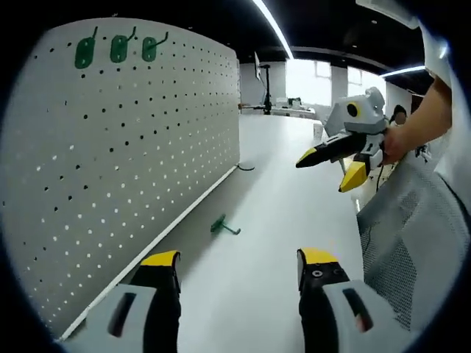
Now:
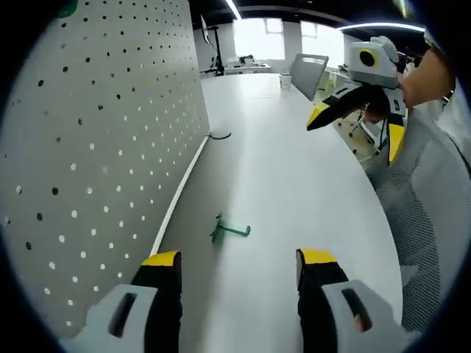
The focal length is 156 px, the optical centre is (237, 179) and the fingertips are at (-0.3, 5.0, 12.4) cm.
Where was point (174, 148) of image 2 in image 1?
[200, 170]
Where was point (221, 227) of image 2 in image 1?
[221, 224]
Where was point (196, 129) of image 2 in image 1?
[227, 158]
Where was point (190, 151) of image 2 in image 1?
[214, 176]
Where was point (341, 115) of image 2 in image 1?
[328, 159]
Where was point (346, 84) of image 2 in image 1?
[339, 134]
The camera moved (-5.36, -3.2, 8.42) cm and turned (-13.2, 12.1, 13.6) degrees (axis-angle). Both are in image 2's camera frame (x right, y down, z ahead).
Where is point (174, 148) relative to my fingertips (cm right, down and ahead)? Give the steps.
Match in image 1: (200, 170)
Lens distortion: too large to triangulate
Depth ≈ 22.9 cm
Right of the camera ≈ -10.0 cm
Down from the camera ≈ -5.0 cm
From the fingertips = (right, down, depth) - fingertips = (-10.0, -5.0, 22.9) - (-0.3, 5.0, 12.4) = (-9.7, -10.0, 10.5) cm
Between the fingers? no
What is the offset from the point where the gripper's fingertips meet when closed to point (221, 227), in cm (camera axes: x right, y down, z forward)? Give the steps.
Match in image 1: (221, 224)
Lens distortion: small
Without the rotation = (221, 224) rotated by (13.2, -12.1, -13.6) degrees = (195, 194)
Disparity in y = 194 - 227 = -33 px
Pixels from centre = 194 - 179 = 15 px
Depth = (focal length × move down - pixels from centre × move ahead) / disparity = (156 × (-3.2) - 15 × 8.42) / (-33) = (-499.2 - 126.3) / (-33) = -625.5 / (-33) = 19.0 cm
Right of the camera ≈ -2.0 cm
Down from the camera ≈ 6.0 cm
From the fingertips = (right, down, depth) - fingertips = (-2.0, 6.0, 19.0) - (-0.3, 5.0, 12.4) = (-1.7, 1.0, 6.6) cm
Between the fingers? no
